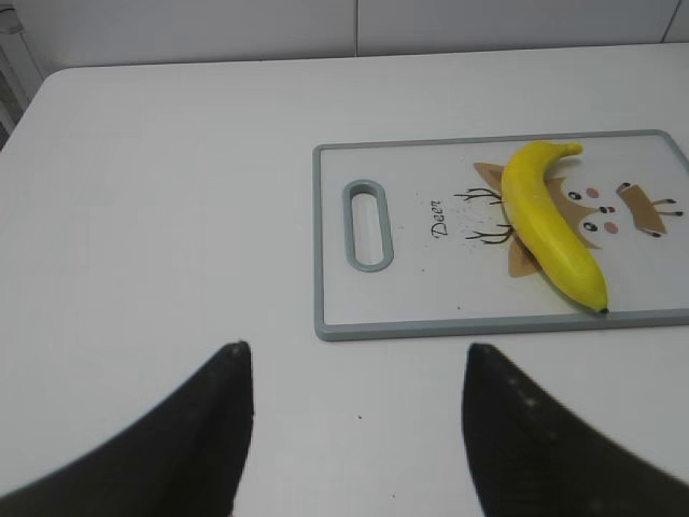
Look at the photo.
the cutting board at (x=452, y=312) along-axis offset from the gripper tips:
0.263 meters
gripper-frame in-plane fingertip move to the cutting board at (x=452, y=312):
right 0.077 meters; down 0.121 meters
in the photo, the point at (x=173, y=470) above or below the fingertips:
below
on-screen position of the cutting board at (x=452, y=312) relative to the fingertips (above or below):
above
